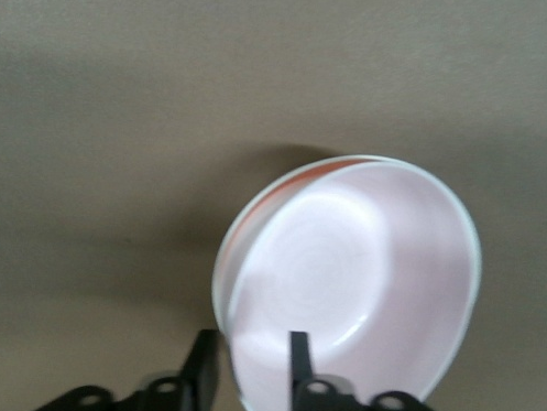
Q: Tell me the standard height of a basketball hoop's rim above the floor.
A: 10 feet (about 3.05 m)
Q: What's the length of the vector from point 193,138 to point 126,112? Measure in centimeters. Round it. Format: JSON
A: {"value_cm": 3}
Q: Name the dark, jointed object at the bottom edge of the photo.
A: a robot gripper
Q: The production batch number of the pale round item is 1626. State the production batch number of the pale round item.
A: The production batch number is 1626.
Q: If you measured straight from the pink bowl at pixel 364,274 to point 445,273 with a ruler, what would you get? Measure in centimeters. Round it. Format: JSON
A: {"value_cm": 4}
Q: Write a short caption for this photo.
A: Nested bowls near a black gripper
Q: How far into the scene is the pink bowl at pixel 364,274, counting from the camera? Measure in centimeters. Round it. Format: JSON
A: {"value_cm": 20}
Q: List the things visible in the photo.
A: two nested bowls, black gripper fingers, beige-brown surface
